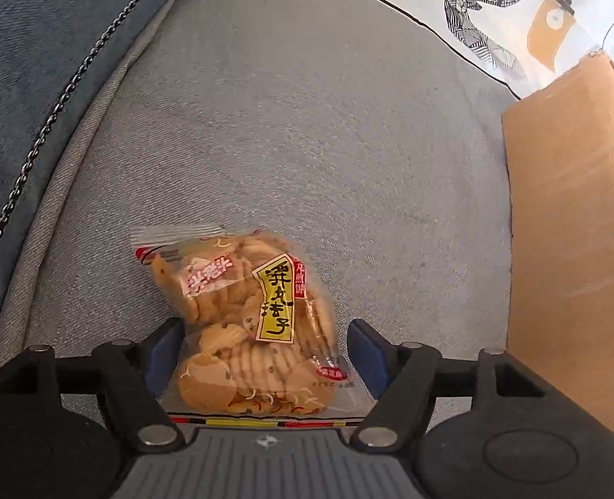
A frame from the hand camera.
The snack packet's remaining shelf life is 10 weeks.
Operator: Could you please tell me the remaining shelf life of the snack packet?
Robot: The snack packet has a remaining shelf life of 10 weeks.
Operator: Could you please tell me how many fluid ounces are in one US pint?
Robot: 16 US fluid ounces
Operator: Give me the direct distance from the grey sofa seat @ 282,124 to the box @ 584,252. Give it in inches.
Robot: ~8.5 inches.
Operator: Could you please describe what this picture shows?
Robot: A black gripper with two blue-grey pads is positioned around a clear packet of golden-brown snacks on a grey fabric surface, with brown cardboard at the right and a white printed material in the top right corner.
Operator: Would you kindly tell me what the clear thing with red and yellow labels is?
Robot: It is a transparent plastic packet of golden-brown snacks.
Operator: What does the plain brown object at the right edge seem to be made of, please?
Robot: Cardboard
Operator: How far does the camera sit from the box @ 584,252, in inches?
Robot: ~7.9 inches.
